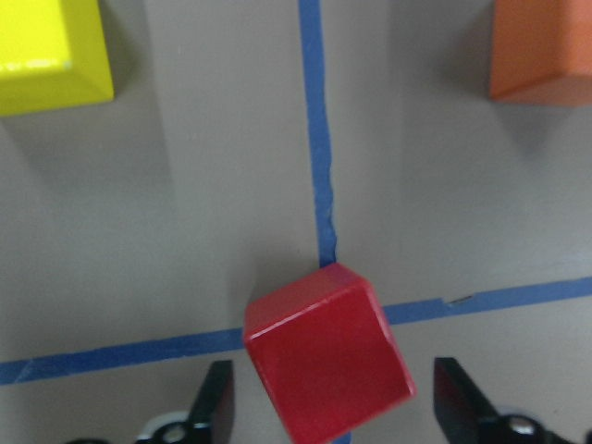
1. Determine whether the spot at (250, 145) is located at a distance greater than 12 cm from the camera.
a: No
b: Yes
b
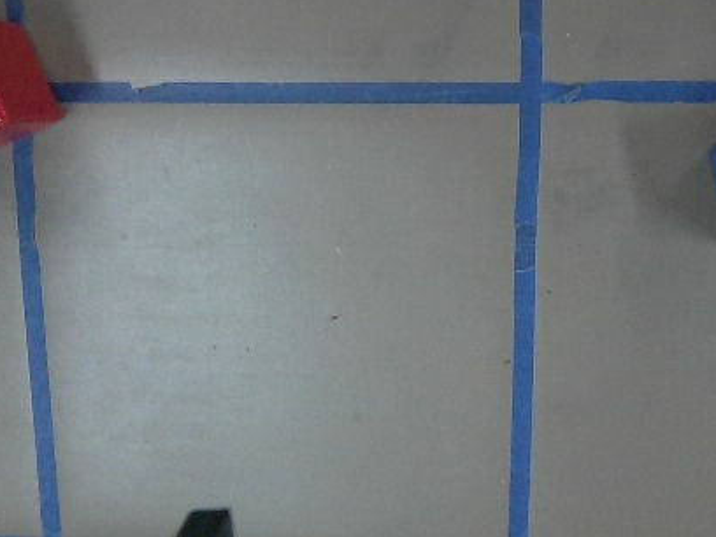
2. Determine whether the spot at (460, 418) is located at a distance greater than 30 cm from the camera.
a: Yes
b: No
a
